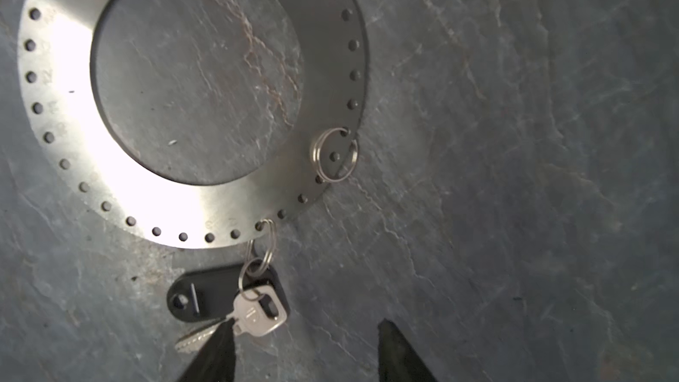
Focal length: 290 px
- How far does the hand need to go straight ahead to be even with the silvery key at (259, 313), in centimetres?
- Approximately 3.2 cm
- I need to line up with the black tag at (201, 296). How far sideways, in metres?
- 0.048 m left
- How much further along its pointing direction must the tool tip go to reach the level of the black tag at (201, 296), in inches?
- Approximately 1.3 in
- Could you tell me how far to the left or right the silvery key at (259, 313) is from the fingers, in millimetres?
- 22 mm left
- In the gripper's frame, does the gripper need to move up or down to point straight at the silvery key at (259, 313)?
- Down
